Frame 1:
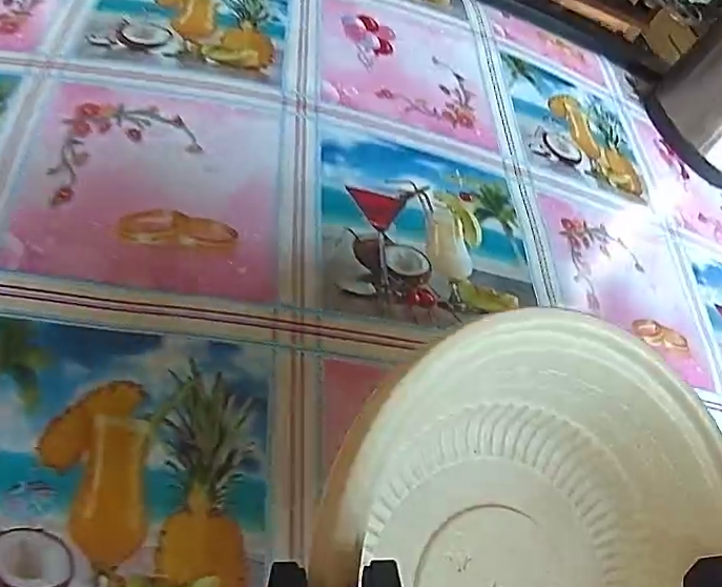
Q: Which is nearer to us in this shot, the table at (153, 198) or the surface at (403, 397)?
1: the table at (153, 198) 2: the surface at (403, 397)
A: 2
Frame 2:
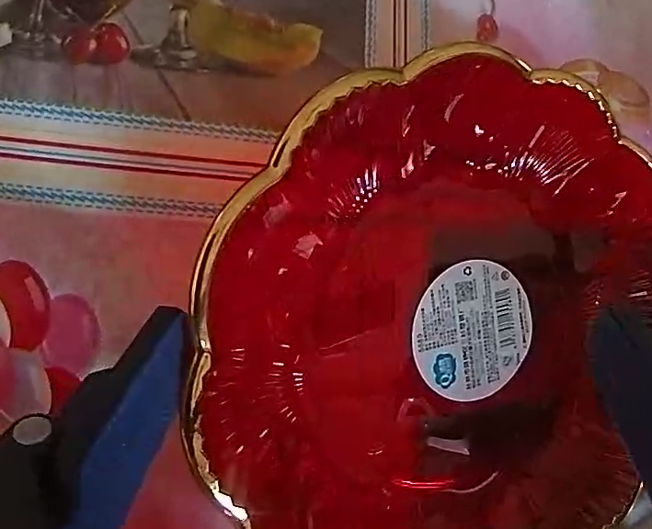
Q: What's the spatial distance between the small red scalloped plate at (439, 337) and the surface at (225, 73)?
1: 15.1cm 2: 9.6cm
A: 2
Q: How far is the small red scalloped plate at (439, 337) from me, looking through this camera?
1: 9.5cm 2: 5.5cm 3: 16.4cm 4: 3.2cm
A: 3
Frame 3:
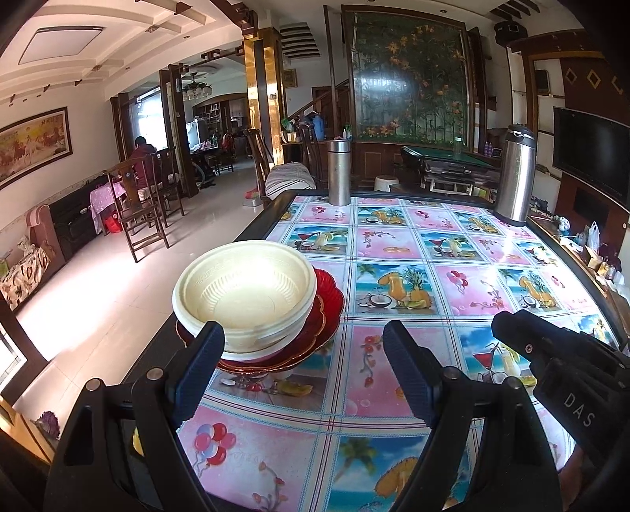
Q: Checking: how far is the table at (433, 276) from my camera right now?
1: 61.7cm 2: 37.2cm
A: 2
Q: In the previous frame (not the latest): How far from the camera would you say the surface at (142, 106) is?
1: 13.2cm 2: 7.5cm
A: 1
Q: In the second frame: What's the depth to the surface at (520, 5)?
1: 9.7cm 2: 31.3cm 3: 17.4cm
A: 3
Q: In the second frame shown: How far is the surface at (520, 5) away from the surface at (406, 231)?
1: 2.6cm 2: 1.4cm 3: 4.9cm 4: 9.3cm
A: 4
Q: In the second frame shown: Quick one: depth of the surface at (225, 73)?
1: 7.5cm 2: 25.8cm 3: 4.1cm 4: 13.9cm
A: 4
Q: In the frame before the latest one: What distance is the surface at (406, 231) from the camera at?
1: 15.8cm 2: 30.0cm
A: 1
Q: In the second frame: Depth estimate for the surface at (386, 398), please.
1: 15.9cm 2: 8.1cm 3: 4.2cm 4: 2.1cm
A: 1
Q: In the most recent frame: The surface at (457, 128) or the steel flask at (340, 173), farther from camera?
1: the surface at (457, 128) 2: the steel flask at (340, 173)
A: 1
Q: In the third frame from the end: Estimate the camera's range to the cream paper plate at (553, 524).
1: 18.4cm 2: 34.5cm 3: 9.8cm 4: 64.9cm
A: 1
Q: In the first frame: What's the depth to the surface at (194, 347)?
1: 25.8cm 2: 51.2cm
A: 1
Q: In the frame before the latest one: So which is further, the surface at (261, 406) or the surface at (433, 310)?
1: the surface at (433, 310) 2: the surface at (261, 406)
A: 1
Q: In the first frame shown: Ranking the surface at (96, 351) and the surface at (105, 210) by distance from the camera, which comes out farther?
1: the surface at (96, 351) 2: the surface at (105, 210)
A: 2
